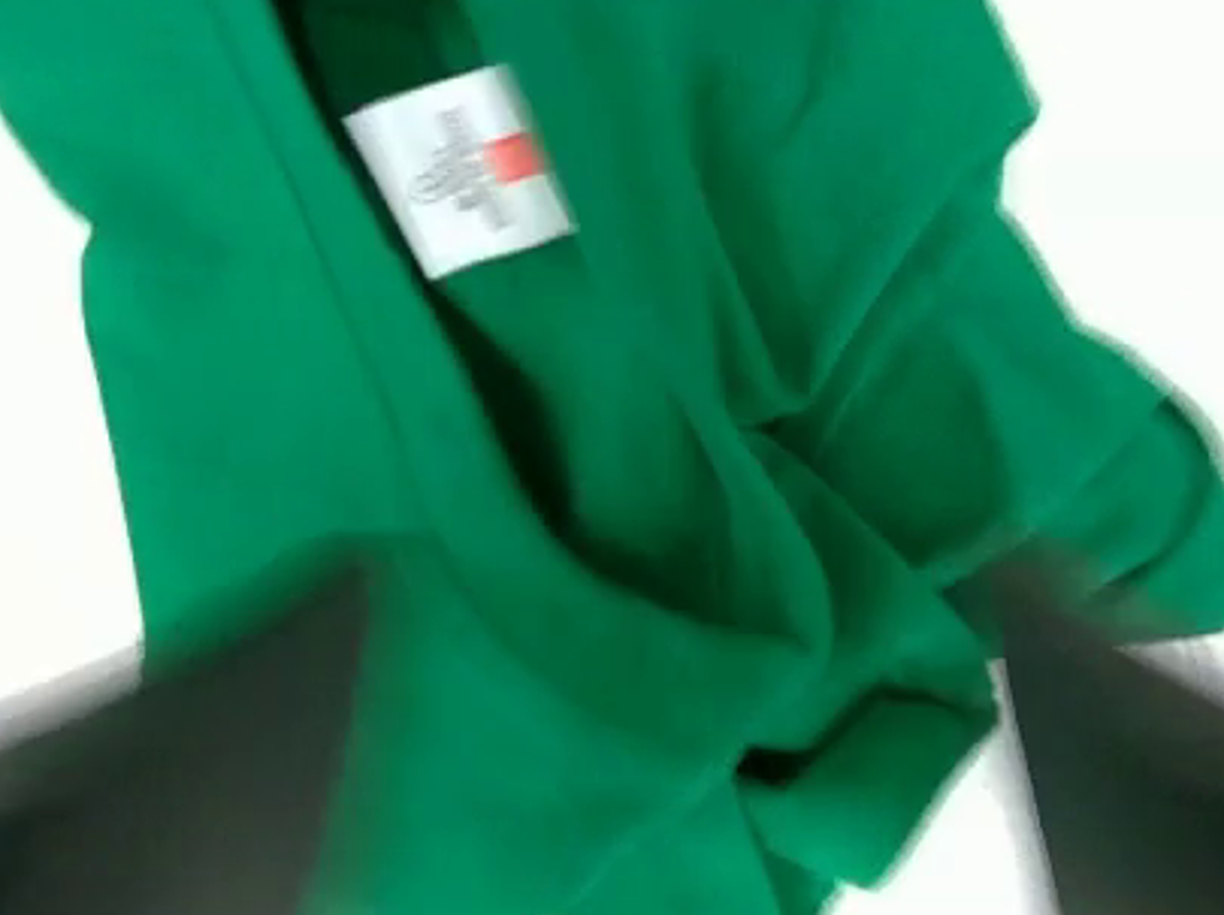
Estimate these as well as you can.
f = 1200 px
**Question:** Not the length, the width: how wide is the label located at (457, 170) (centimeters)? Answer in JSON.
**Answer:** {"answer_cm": 2.8}

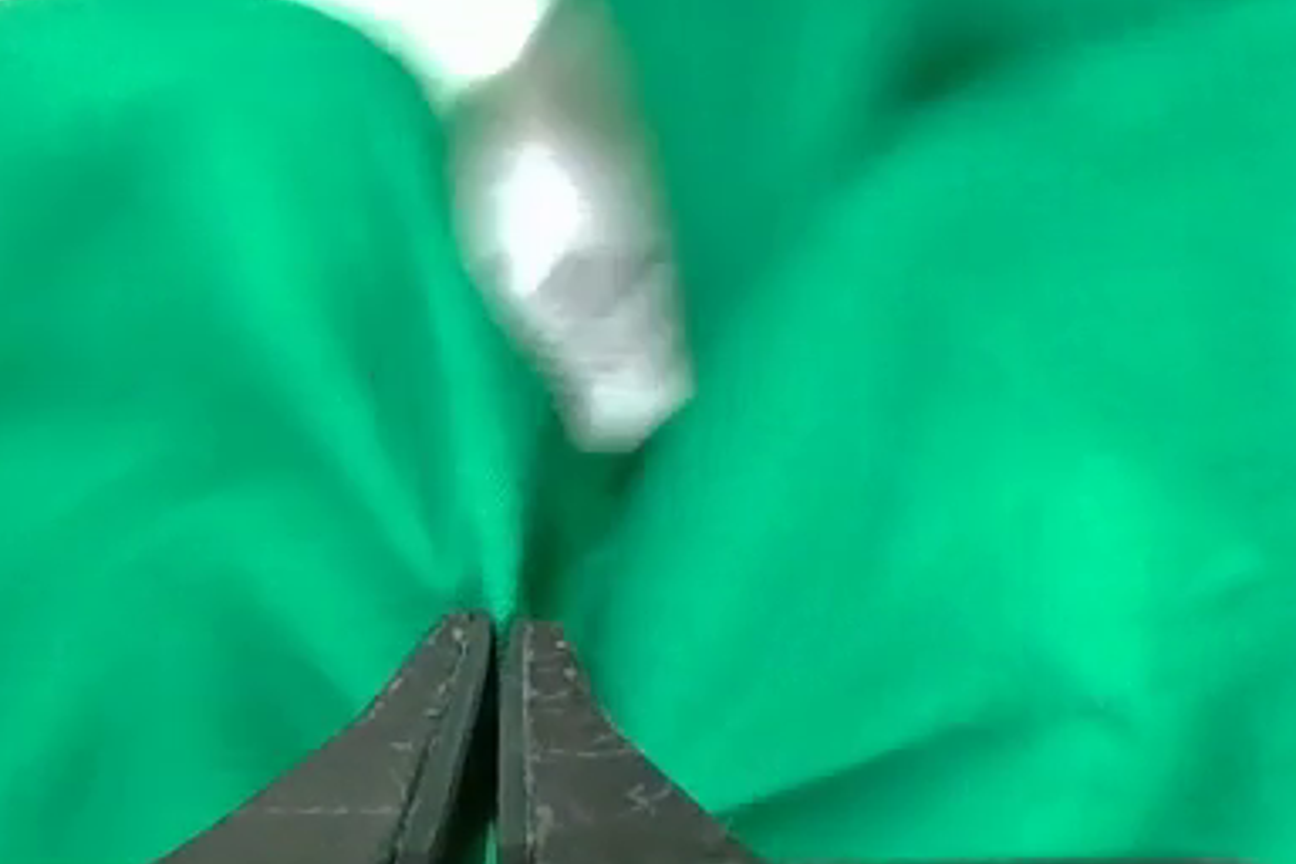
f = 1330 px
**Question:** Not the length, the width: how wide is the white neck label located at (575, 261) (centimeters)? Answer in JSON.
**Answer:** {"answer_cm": 3.1}

